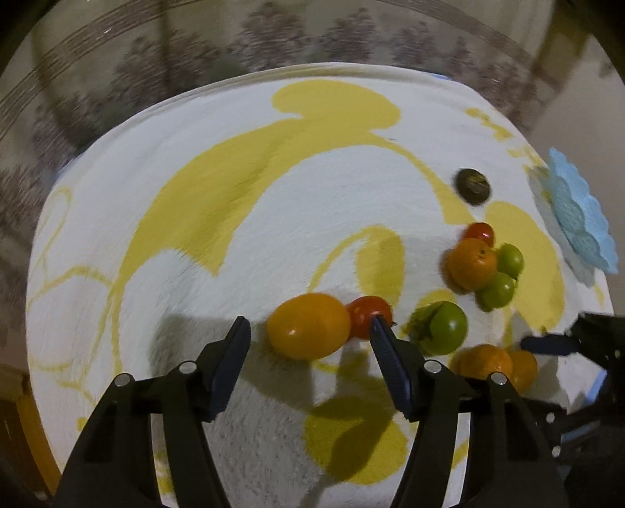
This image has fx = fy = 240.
camera depth of the dark brown fruit	18.0 cm
depth of the orange near (309,327)	10.5 cm
the orange near (309,327) breadth	4.1 cm
